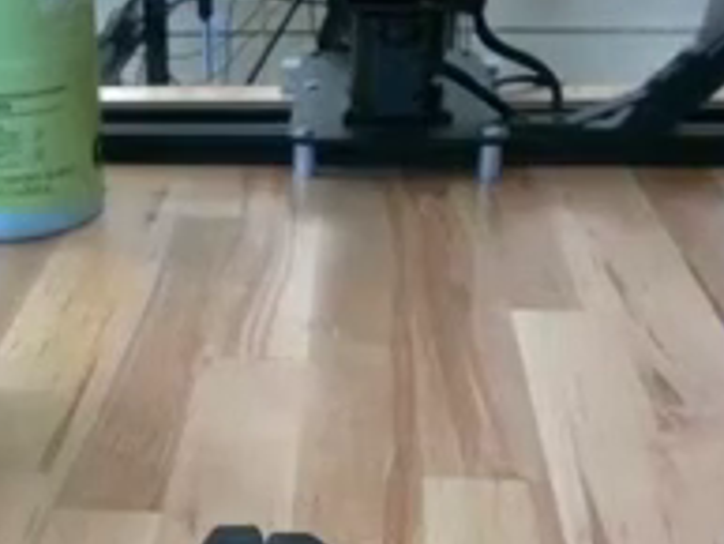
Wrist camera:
> Pixel <31, 50>: less than 30 cm from camera? Write 1 for yes and 0 for no.
0
> Estimate the distance between the camera and pixel <20, 279>. Answer in a sentence.
The camera is 58 cm from pixel <20, 279>.
> Looking at this photo, is pixel <545, 31> or pixel <572, 485> farther from where the picture was taken? Tell me briefly.
Looks like pixel <545, 31>.
> What's the distance from my viewpoint to pixel <572, 181>? Tell me briefly.
Roughly 73 cm.
> is the camera less than 27 cm away from pixel <346, 474>
Write 1 for yes and 0 for no.
0
> What is the distance between the camera and pixel <283, 489>? Tell me briefly.
42 cm or so.
> Distance of pixel <572, 181> relative to pixel <545, 31>? Tell me briefly.
approx 342 cm
